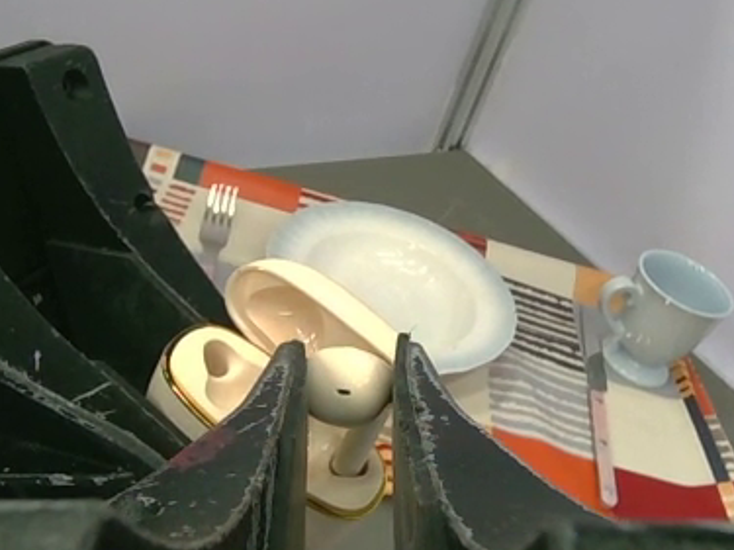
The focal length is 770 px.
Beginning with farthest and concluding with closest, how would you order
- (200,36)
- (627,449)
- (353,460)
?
(200,36) → (627,449) → (353,460)

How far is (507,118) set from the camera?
91.5 cm

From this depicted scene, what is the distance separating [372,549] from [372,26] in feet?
1.770

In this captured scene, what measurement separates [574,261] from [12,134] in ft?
2.317

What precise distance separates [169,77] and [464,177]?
357 mm

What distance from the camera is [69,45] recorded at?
0.578ft

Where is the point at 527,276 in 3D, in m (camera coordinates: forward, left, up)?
(0.738, -0.155, -0.001)

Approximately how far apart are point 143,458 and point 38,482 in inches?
1.11

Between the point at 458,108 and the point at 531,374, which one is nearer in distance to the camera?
the point at 531,374

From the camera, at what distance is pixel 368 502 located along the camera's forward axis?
0.504 feet

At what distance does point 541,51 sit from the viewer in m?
0.861

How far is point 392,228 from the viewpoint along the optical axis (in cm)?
68.4

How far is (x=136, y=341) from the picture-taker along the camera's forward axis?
0.186m

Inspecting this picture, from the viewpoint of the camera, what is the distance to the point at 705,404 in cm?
66.6

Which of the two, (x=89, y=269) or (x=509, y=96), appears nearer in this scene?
(x=89, y=269)

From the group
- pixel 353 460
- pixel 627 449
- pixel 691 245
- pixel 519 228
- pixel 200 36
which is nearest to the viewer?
pixel 353 460

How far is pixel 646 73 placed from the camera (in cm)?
76.4

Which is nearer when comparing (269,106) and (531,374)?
(531,374)

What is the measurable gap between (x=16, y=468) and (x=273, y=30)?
0.631 meters

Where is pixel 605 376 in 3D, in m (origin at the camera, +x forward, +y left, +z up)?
(0.659, -0.205, -0.087)

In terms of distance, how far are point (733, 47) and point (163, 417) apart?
0.696m

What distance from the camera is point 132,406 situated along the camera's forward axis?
0.507ft

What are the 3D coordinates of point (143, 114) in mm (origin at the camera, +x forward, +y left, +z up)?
(711, 207, 150)
